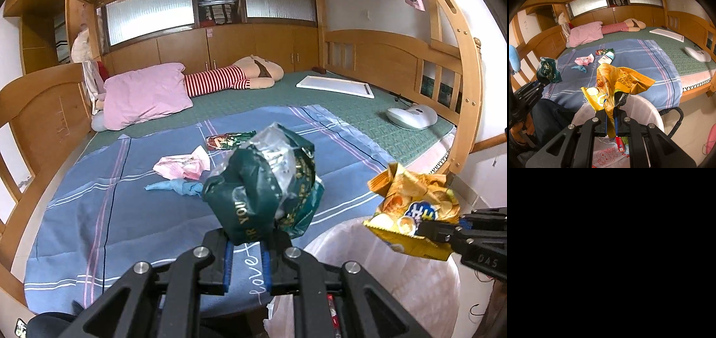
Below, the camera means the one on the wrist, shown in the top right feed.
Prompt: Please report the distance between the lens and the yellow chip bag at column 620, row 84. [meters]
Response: The yellow chip bag at column 620, row 84 sits about 0.102 m away.

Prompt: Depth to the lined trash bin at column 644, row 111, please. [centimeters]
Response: It's roughly 20.9 cm from the lens.

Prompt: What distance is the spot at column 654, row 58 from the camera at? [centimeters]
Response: I'd estimate 41.4 cm.

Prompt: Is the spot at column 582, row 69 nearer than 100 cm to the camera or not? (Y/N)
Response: Y

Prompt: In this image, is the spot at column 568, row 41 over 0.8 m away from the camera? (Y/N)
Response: Y

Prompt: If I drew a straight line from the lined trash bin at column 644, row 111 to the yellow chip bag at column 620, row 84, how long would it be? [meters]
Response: It's about 0.159 m.

